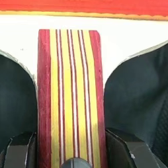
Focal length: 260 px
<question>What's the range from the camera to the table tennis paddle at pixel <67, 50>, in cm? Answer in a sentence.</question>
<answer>The z-distance from the camera to the table tennis paddle at pixel <67, 50> is 10.3 centimeters.</answer>
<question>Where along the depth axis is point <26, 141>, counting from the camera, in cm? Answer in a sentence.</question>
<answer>From the look of it, point <26, 141> is 8.0 centimeters from the camera.</answer>
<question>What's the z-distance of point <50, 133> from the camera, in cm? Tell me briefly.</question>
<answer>The distance between the lens and point <50, 133> is 8.6 centimeters.</answer>
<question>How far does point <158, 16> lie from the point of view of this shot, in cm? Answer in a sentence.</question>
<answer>From the look of it, point <158, 16> is 12.8 centimeters from the camera.</answer>
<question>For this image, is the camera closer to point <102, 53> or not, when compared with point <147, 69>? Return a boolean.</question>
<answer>True</answer>
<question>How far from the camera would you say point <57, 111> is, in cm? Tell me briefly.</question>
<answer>The depth of point <57, 111> is 9.0 centimeters.</answer>
